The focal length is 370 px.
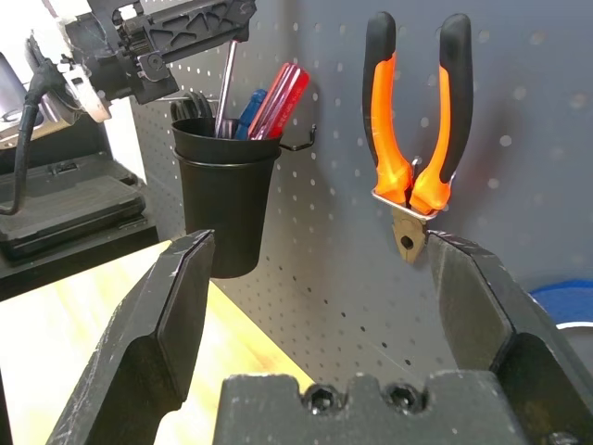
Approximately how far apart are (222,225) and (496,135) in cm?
19.1

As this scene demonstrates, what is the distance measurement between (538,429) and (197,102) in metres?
0.387

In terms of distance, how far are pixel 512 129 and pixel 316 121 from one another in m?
0.150

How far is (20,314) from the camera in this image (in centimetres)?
54.1

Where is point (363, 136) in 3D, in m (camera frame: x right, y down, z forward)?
(0.052, -0.060, 0.269)

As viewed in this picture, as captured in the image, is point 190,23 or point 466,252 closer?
point 466,252

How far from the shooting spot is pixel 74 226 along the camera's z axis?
0.910 m

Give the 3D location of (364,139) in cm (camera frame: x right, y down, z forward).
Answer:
(5.3, -5.8, 27.0)

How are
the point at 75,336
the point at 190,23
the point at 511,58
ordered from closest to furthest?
1. the point at 511,58
2. the point at 190,23
3. the point at 75,336

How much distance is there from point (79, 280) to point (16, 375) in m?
0.189

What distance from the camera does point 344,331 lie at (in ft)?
1.192

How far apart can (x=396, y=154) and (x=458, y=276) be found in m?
0.128

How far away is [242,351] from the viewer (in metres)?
0.490

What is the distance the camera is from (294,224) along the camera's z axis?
0.375 m

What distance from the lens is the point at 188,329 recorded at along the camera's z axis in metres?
0.101

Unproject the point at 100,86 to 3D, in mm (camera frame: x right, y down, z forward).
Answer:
(-123, -85, 235)

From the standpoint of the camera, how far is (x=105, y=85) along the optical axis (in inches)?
9.31

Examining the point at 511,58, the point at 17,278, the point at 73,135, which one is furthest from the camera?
the point at 73,135

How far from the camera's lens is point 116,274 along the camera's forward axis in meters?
0.629

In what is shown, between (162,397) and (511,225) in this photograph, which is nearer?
(162,397)

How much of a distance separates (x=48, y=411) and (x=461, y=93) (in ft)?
1.654

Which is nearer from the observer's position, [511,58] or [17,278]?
[511,58]

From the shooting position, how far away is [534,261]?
20.4cm
